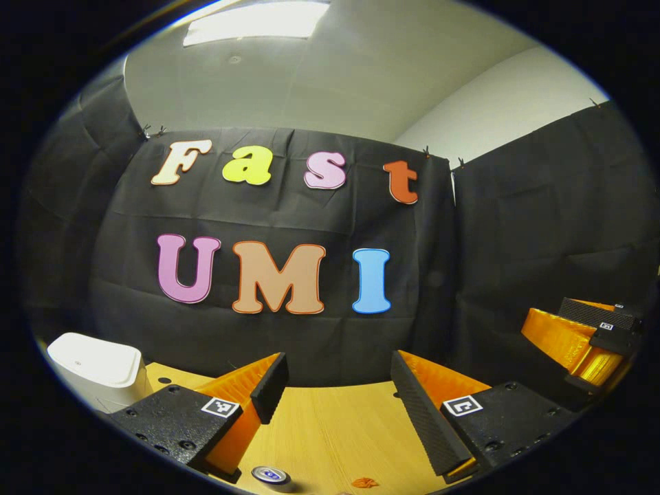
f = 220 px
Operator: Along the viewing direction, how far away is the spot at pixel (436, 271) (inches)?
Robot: about 32.2 inches
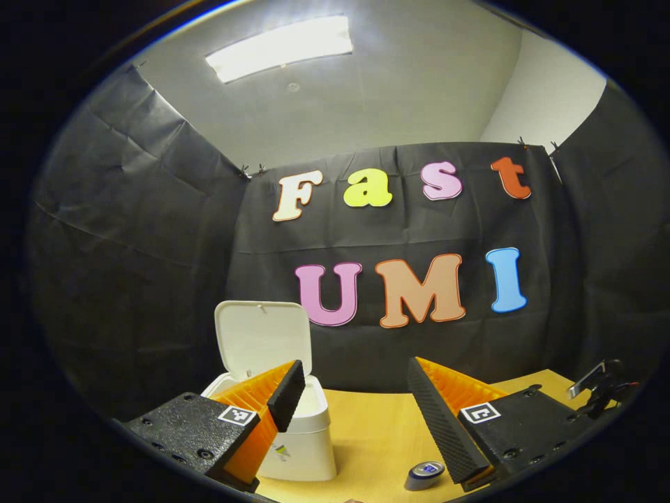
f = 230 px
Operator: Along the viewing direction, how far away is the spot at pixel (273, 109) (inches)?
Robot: about 61.1 inches
